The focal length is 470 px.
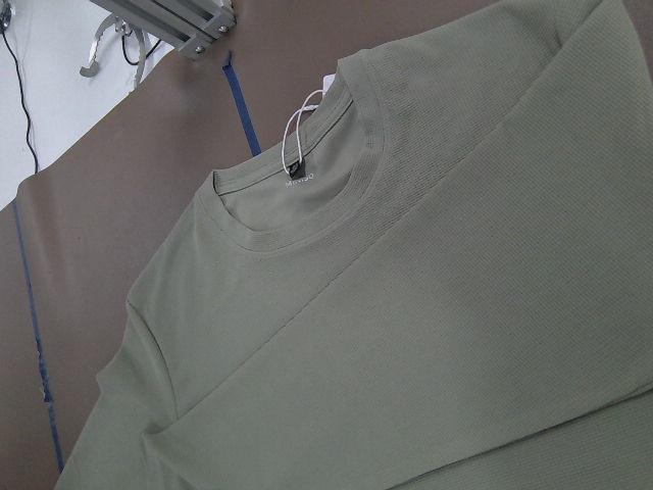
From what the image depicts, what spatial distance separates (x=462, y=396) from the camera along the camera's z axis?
0.324m

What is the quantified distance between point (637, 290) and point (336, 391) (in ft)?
0.719

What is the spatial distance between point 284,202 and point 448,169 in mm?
146

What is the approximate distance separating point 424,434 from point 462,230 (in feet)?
0.483

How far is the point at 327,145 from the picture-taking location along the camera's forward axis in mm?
395

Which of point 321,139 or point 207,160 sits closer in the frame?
point 321,139

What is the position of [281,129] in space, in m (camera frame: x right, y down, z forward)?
(-0.042, -0.102, 0.421)

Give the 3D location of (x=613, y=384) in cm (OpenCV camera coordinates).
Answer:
(17.0, 8.4, 27.9)

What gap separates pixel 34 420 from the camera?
1.936 feet

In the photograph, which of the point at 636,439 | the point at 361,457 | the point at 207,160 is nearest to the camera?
the point at 636,439

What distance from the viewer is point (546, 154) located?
308mm

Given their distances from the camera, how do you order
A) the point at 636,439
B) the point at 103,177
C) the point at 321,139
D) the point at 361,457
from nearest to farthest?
the point at 636,439 → the point at 361,457 → the point at 321,139 → the point at 103,177

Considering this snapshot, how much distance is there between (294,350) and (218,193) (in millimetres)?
168

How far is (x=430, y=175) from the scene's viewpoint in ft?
1.140

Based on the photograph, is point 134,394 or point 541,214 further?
point 134,394

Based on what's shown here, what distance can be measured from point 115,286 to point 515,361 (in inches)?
16.54

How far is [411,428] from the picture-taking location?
1.116 ft

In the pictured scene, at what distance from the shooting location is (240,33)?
453 millimetres

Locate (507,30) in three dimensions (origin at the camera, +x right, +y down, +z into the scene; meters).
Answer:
(0.125, -0.148, 0.327)

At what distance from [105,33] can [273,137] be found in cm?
50.2

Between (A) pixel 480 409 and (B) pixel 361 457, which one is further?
(B) pixel 361 457

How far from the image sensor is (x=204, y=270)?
0.458 metres

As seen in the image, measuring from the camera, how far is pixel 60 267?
0.581 metres
